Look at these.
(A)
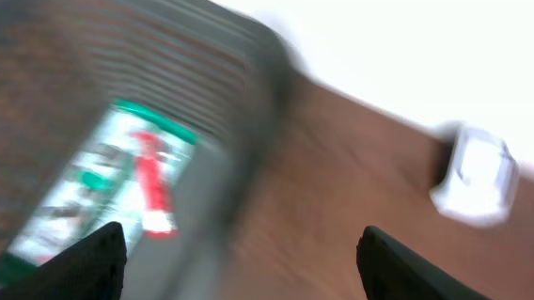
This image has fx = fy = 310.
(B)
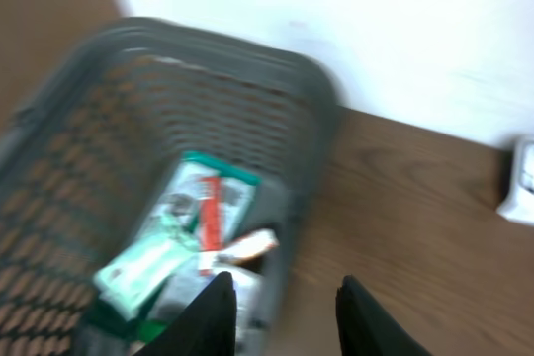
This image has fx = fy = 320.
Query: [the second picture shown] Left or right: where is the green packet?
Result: left
